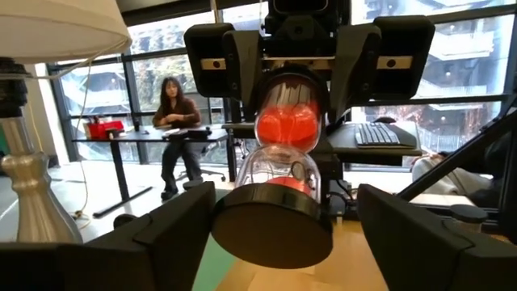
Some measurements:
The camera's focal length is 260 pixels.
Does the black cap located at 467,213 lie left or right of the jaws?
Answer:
right
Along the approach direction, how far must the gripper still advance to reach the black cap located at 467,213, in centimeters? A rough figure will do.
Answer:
about 24 centimeters
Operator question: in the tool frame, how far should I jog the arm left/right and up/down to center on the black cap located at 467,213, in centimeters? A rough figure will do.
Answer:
right by 30 centimeters and down by 17 centimeters
